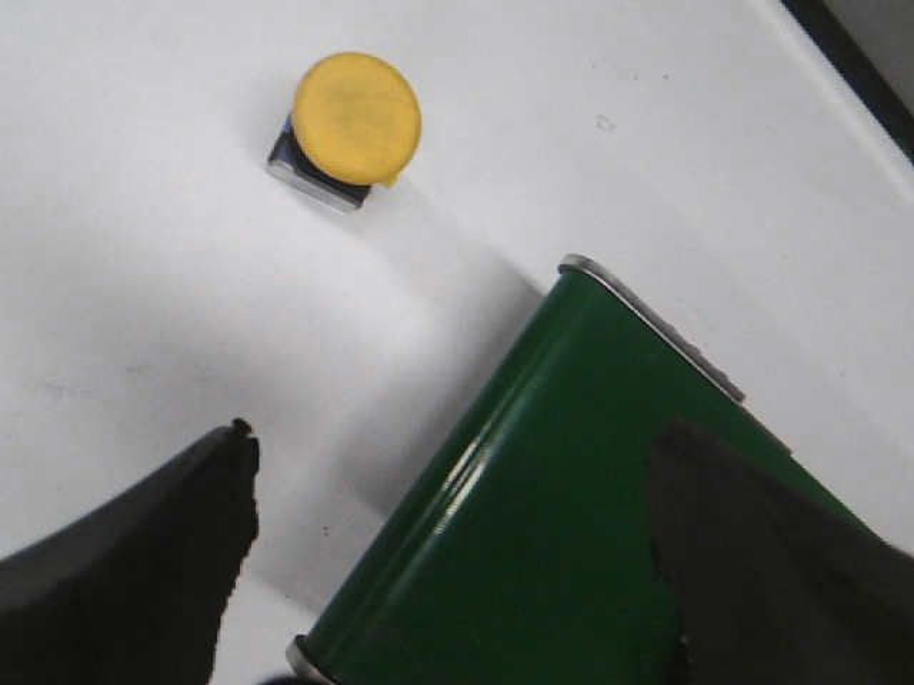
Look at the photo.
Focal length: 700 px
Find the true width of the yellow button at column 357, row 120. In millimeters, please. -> Around 38 mm
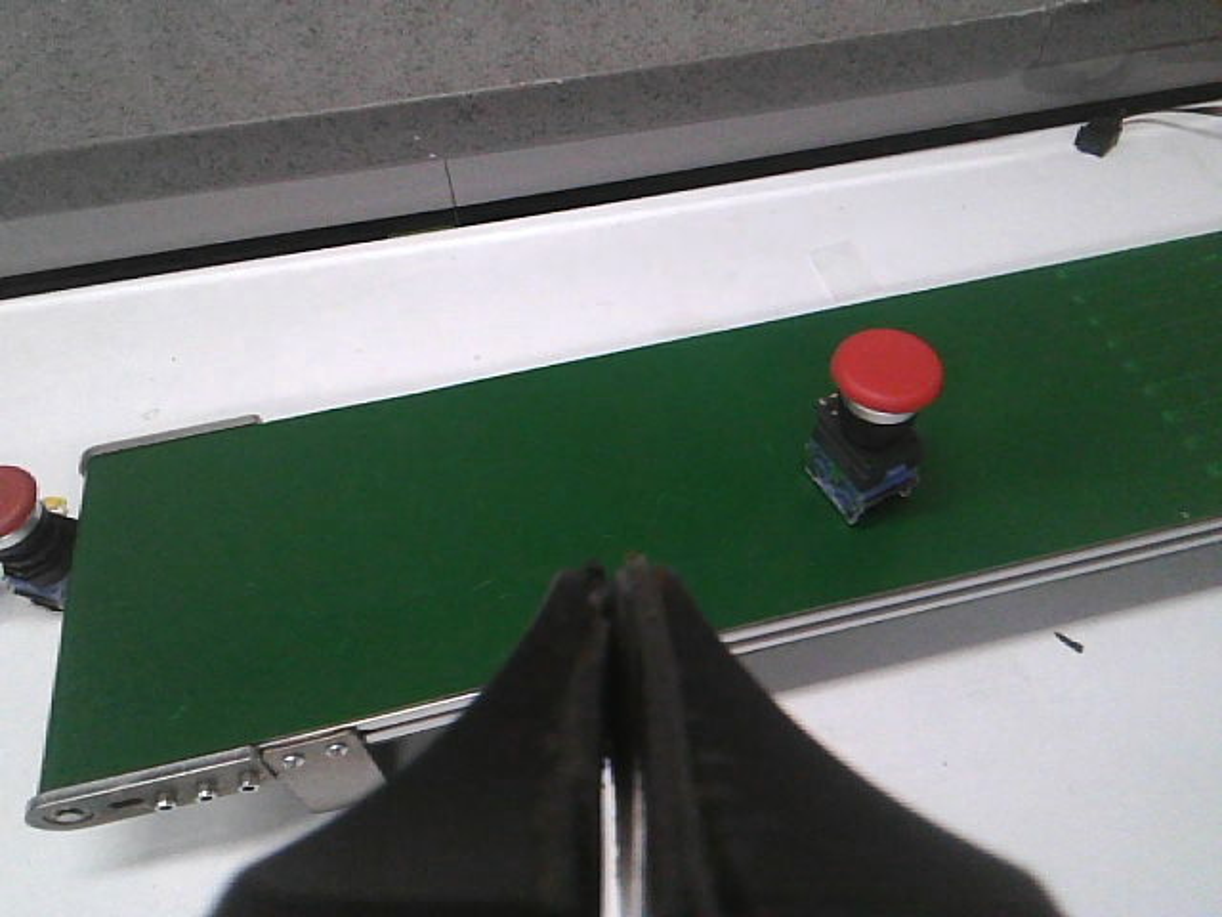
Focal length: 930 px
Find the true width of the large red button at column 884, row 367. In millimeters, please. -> Around 37 mm
